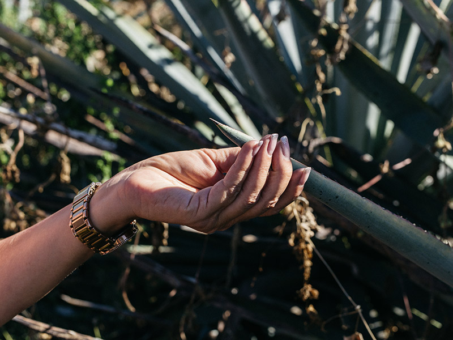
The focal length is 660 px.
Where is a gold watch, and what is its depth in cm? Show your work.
Pixel: (90, 230)
Edge pixels: (73, 200), (115, 249)
Apparent size = sqrt((115 - 73)**2 + (249 - 200)**2) = 65 px
Real size ~ 5.0 cm
Depth = focal length * real size / apparent size = 660 * 5.0 / 65 = 50.8 cm
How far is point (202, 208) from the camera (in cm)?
45.3
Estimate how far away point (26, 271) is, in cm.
52.5
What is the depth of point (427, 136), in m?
0.69
